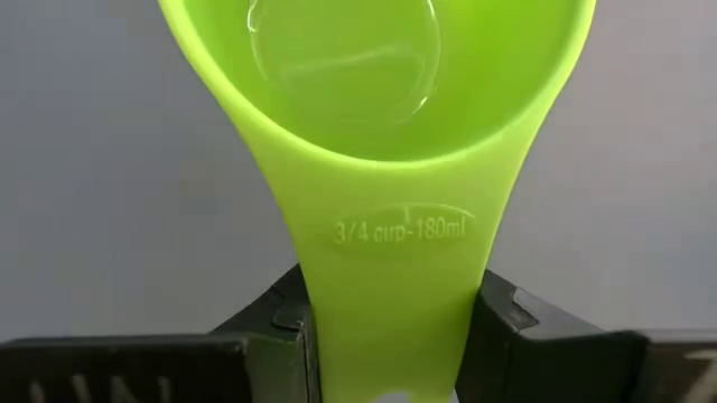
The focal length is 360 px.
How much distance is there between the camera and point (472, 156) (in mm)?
68

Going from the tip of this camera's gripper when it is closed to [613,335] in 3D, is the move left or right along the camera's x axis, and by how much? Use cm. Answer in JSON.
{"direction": "right", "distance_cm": 1.8}

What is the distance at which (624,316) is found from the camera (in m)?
0.19

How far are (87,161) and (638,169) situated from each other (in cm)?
26.2

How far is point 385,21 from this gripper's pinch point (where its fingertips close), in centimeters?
7.3

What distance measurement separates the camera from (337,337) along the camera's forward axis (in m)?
0.08

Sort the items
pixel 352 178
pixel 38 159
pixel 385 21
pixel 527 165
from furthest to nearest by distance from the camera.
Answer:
pixel 527 165, pixel 38 159, pixel 385 21, pixel 352 178

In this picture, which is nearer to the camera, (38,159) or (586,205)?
(38,159)

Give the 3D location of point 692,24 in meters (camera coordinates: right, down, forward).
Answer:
(0.184, -0.098, 0.199)

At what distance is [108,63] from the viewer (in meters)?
0.15

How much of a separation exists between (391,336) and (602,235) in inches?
6.33

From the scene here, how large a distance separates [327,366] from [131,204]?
0.378 ft

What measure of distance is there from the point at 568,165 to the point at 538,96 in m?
0.14

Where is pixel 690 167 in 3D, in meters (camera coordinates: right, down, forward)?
(0.182, -0.019, 0.197)

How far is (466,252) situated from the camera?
73mm

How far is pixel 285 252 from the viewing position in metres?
0.16

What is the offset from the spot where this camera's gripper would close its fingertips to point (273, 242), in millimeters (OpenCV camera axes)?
(-47, -1, 51)

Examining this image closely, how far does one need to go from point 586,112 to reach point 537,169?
0.04 metres

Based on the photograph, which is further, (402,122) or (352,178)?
(402,122)

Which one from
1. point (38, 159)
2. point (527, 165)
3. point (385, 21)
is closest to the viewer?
point (385, 21)

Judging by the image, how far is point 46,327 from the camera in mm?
144

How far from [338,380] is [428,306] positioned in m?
0.03

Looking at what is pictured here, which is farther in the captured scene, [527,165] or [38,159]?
[527,165]

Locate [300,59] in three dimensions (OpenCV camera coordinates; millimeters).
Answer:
(-17, -44, 112)

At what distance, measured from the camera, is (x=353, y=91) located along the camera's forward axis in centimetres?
11.6

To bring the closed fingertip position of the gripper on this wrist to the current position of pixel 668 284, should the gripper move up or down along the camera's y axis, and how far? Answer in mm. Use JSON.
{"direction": "down", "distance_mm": 25}

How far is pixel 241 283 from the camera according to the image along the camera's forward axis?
15.7cm
